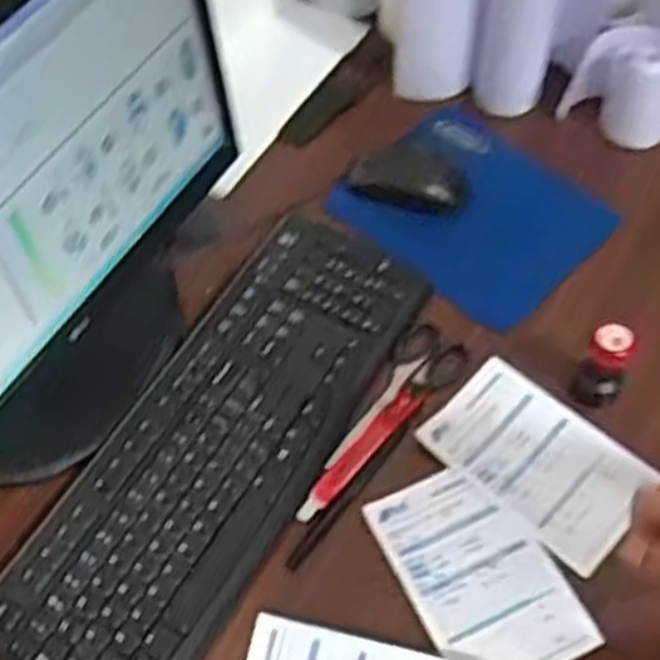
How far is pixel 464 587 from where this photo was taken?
713mm

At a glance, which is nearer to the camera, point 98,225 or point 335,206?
point 98,225

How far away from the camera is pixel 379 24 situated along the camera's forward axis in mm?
1051

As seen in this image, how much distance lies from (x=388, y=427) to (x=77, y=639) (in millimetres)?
283

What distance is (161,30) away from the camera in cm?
68.6

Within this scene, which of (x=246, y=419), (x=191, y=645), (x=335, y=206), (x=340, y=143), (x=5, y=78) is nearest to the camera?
(x=5, y=78)

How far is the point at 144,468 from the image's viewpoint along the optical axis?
0.745 m

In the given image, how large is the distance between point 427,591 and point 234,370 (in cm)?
23.3

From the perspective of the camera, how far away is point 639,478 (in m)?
0.767

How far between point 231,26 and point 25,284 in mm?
474

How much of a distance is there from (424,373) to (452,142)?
259 millimetres

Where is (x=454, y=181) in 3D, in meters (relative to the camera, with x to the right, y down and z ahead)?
(0.115, -0.137, 0.917)

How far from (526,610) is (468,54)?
0.513m

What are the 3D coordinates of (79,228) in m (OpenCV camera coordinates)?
(-0.177, -0.072, 0.697)

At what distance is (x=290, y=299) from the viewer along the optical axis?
83.6 centimetres

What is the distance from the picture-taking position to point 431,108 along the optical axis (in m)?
0.995

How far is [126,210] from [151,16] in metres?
0.139

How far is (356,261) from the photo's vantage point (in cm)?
85.7

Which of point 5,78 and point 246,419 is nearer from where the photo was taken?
point 5,78

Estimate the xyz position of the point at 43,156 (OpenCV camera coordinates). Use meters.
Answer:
(-0.186, -0.113, 0.640)

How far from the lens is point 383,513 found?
2.440 feet

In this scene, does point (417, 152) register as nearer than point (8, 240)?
No

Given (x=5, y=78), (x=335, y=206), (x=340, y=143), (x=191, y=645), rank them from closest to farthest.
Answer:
1. (x=5, y=78)
2. (x=191, y=645)
3. (x=335, y=206)
4. (x=340, y=143)
